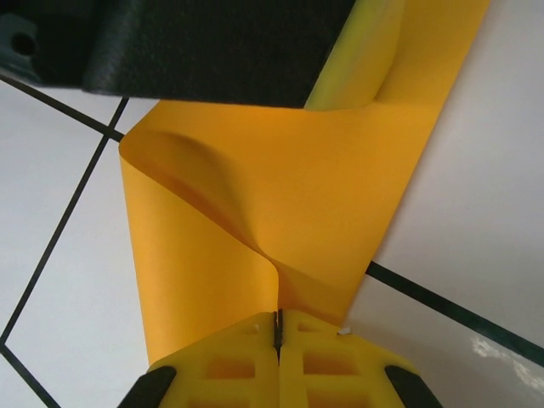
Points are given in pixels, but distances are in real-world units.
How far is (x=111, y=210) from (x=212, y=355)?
0.280ft

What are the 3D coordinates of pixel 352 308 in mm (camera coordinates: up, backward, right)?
(-29, -94, 23)

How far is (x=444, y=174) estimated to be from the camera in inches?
3.62

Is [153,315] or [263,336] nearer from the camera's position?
[263,336]

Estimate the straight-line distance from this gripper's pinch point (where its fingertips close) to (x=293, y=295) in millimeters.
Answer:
11

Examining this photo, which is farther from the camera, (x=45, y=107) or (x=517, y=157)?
(x=45, y=107)

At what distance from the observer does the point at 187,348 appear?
71mm

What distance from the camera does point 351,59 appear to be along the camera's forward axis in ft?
0.20

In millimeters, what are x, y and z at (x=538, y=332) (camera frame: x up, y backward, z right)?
(-30, -79, 63)

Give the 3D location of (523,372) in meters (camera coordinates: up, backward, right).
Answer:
(-0.039, -0.078, 0.059)

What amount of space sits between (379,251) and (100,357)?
105mm

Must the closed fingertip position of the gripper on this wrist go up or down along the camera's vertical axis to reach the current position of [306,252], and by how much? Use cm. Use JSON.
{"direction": "up", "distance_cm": 2.2}

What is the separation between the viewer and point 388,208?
0.310ft

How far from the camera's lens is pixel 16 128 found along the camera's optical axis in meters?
0.16

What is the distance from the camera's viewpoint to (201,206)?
0.358 ft

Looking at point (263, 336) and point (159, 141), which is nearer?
point (263, 336)

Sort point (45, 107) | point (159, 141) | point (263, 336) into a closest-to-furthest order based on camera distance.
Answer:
point (263, 336), point (159, 141), point (45, 107)

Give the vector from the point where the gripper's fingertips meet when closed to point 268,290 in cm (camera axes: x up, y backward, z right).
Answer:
(1.0, -0.7, -0.3)

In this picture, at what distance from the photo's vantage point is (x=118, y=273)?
12.5 cm

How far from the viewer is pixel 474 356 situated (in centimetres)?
8.2

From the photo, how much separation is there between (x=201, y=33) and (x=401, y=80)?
6.8 cm

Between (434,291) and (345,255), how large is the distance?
0.081ft

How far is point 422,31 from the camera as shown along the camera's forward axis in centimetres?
9.7

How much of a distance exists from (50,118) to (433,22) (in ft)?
0.53

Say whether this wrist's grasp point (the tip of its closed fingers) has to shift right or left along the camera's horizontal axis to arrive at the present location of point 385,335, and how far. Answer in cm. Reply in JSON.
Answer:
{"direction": "right", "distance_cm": 2.9}

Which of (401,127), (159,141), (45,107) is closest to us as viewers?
(401,127)
